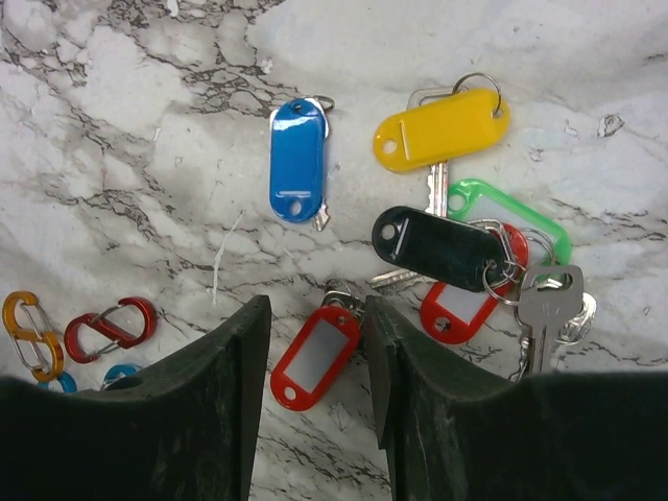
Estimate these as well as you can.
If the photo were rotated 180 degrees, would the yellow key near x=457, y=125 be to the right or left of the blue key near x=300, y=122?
left
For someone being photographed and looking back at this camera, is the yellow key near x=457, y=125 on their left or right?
left
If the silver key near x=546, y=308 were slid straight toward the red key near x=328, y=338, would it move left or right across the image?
left
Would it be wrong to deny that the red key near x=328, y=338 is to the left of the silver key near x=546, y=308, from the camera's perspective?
yes
